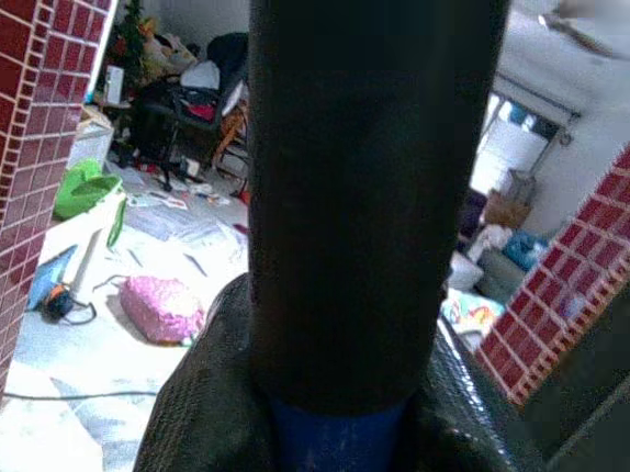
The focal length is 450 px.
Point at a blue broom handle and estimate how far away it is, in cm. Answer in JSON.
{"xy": [338, 468], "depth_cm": 6.1}
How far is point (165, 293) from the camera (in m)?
1.440
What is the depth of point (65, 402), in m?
1.070
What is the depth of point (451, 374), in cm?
6.1
